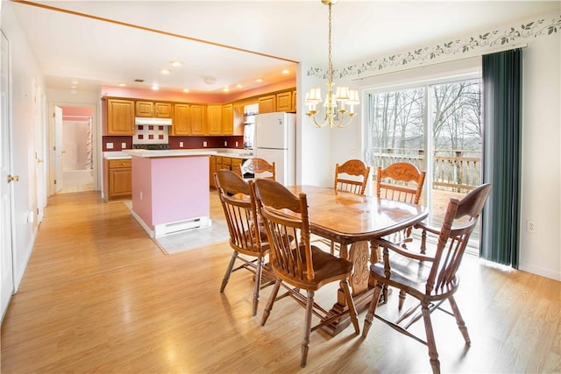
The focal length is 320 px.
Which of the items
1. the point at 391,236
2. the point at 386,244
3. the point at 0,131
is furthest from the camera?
the point at 391,236

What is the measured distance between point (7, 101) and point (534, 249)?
4.66m

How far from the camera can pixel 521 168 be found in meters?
2.96

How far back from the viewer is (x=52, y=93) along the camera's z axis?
6.62m

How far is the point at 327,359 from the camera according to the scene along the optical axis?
5.82ft

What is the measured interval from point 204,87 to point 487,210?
226 inches

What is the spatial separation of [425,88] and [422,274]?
2812mm

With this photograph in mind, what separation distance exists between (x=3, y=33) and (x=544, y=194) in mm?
4642

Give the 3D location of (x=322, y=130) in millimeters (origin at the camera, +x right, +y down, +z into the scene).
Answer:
(640, -876, 4844)

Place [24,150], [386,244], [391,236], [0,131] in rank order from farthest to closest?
[24,150] > [391,236] > [0,131] > [386,244]

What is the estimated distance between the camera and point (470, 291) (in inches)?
102

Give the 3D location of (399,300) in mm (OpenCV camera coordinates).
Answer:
(887, 851, 2352)

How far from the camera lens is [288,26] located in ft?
10.4

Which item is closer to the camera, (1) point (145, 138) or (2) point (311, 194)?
(2) point (311, 194)

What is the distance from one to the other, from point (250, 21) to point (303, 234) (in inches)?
93.5

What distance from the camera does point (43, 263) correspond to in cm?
310

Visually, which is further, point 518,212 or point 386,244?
point 518,212

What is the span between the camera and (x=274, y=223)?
183 cm

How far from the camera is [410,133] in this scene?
4.11 meters

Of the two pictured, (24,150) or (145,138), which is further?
(145,138)

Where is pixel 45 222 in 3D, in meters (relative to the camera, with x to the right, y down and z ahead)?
(-3.41, 0.52, 4.57)

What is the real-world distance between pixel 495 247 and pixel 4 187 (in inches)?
167

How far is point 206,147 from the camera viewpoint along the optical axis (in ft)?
27.1
